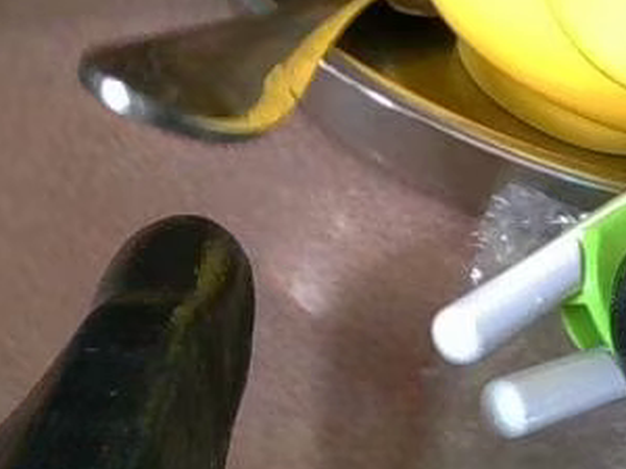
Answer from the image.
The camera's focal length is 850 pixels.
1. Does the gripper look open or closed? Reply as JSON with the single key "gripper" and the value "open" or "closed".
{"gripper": "open"}
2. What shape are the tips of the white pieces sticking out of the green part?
Rounded
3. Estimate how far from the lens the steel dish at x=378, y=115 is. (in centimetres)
14.0 cm
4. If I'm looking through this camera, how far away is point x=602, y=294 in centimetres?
10.4 cm
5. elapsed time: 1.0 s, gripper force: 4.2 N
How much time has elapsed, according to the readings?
1.0 s
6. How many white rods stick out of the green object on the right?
Two
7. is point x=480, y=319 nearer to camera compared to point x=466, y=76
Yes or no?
Yes
